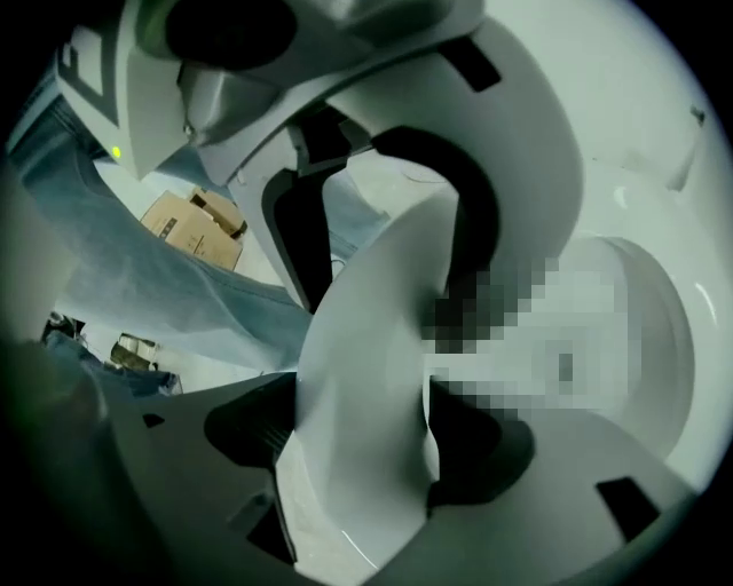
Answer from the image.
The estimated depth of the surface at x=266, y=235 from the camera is 6.8 cm.
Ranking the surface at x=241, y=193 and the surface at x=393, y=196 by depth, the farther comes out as the surface at x=393, y=196.
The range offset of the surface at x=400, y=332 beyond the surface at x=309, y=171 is 2.6 cm.
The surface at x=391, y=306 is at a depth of 7.6 cm.
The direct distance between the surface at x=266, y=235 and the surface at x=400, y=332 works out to 7.3 cm.
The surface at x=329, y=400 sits 6.7 cm from the camera.
